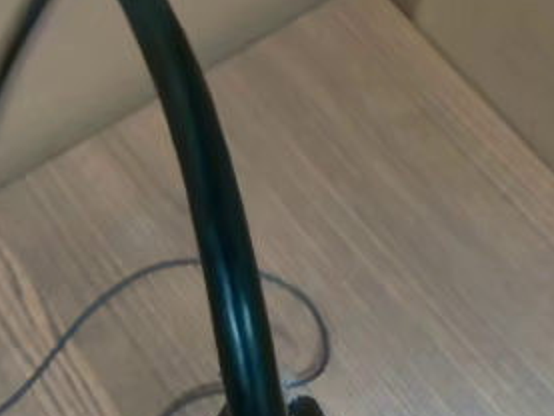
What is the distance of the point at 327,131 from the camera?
52.1cm

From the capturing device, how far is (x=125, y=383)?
1.423 ft

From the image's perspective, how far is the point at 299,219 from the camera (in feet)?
1.61

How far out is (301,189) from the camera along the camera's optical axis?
1.637ft

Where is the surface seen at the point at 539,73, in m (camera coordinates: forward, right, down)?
(0.481, 0.196, -0.101)

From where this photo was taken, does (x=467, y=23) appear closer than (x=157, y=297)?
No

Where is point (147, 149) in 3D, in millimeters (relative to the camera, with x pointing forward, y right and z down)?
(501, -100, -45)

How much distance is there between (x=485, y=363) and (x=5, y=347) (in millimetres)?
331

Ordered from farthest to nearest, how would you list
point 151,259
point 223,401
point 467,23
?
point 467,23, point 151,259, point 223,401

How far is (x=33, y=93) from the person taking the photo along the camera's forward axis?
0.42 metres

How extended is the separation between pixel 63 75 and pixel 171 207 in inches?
4.75

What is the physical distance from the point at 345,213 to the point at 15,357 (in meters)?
0.25

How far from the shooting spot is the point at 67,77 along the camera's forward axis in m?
0.43

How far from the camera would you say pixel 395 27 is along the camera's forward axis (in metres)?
0.57

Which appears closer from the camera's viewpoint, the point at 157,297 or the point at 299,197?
the point at 157,297

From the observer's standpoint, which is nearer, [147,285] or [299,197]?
[147,285]

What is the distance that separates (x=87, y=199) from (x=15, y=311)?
93 millimetres

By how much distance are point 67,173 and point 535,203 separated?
36.4 centimetres

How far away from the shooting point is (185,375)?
17.31 inches

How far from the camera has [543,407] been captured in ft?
1.49

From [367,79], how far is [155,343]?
0.27m

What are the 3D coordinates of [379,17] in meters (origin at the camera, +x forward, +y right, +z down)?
(0.569, 0.090, -0.168)

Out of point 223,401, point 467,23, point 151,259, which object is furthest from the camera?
point 467,23
